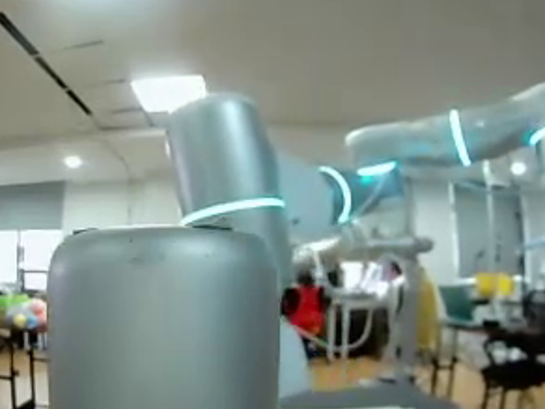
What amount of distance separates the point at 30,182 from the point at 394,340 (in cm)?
499.0

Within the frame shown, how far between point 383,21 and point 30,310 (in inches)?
113.44

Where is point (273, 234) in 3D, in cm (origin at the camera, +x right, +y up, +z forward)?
(0.1, -2.6, 34.7)

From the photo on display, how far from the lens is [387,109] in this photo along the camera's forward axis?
382.6cm

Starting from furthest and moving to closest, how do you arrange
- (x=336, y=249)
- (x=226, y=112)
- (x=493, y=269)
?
1. (x=493, y=269)
2. (x=336, y=249)
3. (x=226, y=112)

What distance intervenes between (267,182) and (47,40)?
2652mm

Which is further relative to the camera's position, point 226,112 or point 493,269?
point 493,269

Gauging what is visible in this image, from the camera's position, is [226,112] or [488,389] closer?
[226,112]

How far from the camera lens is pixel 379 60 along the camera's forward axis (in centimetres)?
297.3

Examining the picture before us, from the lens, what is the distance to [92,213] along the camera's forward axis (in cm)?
496.3

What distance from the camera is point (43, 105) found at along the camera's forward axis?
3.125 meters

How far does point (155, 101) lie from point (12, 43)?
4.731 feet

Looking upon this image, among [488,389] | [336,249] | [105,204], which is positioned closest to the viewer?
[336,249]

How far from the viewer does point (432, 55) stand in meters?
2.834

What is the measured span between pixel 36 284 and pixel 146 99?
3.124 meters

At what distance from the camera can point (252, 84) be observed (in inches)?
131.01

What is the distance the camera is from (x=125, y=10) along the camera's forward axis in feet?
7.047

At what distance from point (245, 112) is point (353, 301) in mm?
4328

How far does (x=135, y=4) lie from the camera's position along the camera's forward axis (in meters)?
2.123

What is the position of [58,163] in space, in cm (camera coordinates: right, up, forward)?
(-265.9, 57.9, 447.1)

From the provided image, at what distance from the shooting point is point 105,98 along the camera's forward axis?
10.637 ft

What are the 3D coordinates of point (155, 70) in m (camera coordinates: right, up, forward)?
(-0.873, 1.090, 2.931)

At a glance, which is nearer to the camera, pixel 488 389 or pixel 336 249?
pixel 336 249
